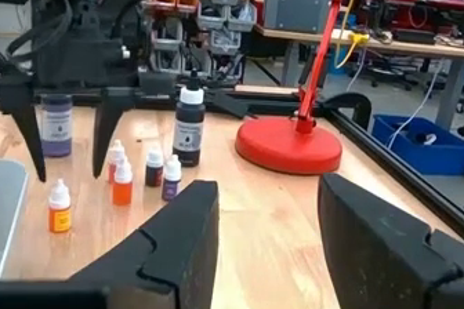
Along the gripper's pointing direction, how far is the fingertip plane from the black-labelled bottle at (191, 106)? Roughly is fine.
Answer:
about 40 cm
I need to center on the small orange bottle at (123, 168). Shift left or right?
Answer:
left
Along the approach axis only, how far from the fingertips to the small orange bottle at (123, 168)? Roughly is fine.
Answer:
about 30 cm
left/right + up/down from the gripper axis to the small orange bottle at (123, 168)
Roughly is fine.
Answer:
11 cm left; 15 cm down
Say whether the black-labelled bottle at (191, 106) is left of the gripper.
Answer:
yes
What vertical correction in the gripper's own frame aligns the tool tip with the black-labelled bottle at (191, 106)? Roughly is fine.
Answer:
12 cm down
